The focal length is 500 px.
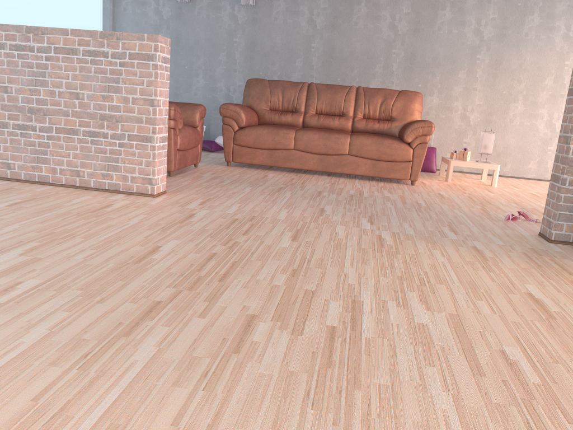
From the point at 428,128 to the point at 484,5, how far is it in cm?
241

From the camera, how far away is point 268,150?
5.14m

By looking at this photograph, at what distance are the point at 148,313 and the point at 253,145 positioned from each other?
145 inches

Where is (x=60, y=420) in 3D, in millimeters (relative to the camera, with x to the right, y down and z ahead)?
(-482, 439, 1059)

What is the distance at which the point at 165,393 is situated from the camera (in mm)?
1185

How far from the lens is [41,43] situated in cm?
329

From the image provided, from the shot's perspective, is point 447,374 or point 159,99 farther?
point 159,99

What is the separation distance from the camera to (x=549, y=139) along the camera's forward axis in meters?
6.33

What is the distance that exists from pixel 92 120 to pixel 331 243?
1882mm

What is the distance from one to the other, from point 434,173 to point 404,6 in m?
2.13

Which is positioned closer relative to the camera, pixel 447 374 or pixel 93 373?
pixel 93 373

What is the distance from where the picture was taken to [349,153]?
502 cm

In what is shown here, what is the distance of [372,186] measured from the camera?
4.74 metres

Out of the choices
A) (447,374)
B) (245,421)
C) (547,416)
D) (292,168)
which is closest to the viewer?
(245,421)

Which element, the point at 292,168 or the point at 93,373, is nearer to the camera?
the point at 93,373

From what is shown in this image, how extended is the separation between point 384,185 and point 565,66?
10.4 feet

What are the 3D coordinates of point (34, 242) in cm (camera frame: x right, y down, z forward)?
(-112, 12, 222)

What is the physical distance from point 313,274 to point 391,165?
310cm

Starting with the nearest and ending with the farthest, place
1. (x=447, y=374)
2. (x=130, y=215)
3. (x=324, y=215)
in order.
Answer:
(x=447, y=374) → (x=130, y=215) → (x=324, y=215)

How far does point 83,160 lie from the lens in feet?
11.2

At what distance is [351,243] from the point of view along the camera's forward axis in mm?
2647

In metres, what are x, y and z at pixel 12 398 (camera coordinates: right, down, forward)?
(-0.62, 0.41, 1.12)

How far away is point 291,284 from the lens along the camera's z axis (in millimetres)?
1979
